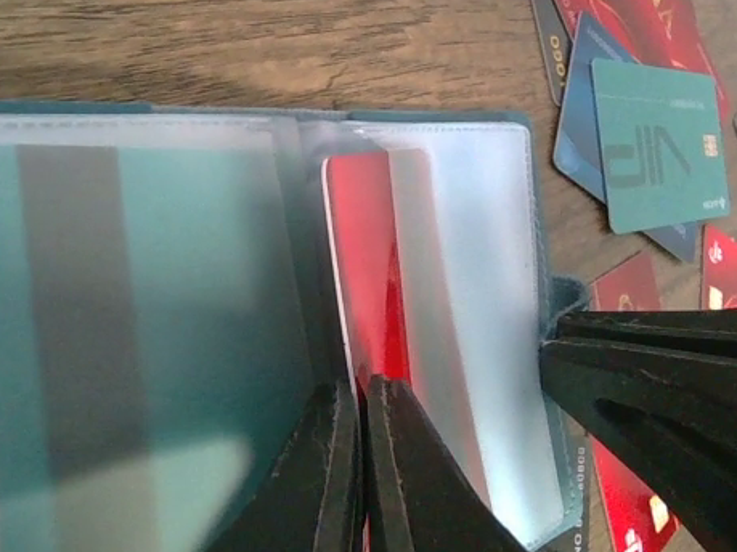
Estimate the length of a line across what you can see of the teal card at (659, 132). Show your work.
Real span ≈ 5.4 cm
Edge pixels: (651, 67), (671, 223)
Apparent span = √((671 − 651)² + (223 − 67)²) = 157 px
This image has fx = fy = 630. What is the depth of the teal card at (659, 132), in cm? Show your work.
Depth = focal length × real span ÷ apparent span = 630 × 5.4 ÷ 157 = 21.7 cm
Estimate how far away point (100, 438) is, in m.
0.078
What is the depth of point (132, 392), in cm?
8.1
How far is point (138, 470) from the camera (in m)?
0.081
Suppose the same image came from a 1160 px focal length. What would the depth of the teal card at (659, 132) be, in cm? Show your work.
Depth = focal length × real span ÷ apparent span = 1160 × 5.4 ÷ 157 = 39.9 cm
